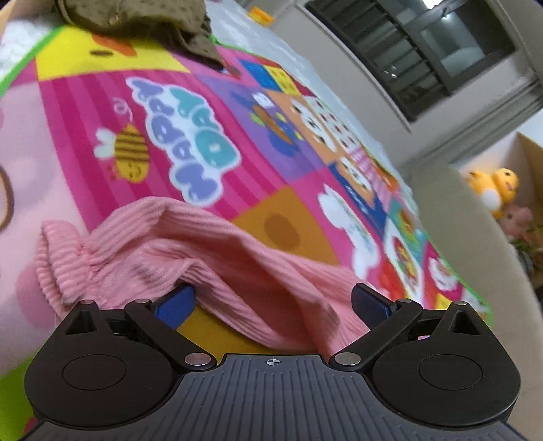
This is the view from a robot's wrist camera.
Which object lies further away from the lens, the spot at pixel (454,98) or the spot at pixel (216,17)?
When the spot at pixel (454,98) and the spot at pixel (216,17) are compared by camera distance, the farther is the spot at pixel (454,98).
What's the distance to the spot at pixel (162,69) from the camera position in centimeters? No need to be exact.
The distance between the lens and the spot at pixel (162,69) is 23 centimetres.
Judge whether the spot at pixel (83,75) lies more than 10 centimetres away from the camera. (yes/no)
yes
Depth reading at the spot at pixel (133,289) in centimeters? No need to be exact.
The spot at pixel (133,289) has a depth from the camera of 11 centimetres.
